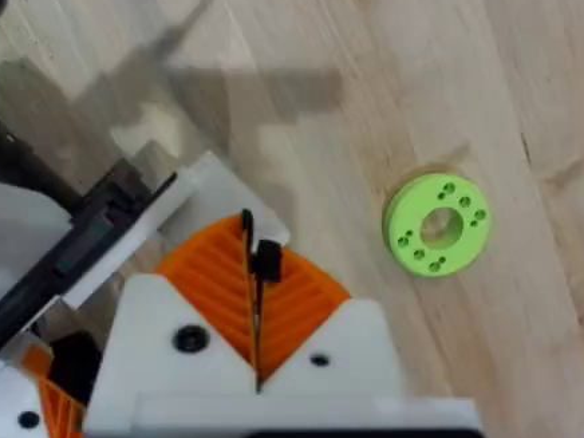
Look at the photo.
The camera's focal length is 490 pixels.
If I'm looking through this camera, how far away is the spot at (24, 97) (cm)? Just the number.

35.0

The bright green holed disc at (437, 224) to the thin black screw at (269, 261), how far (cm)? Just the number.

29.5

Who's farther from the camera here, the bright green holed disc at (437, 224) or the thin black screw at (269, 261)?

bright green holed disc

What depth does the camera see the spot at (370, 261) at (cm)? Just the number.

44.0

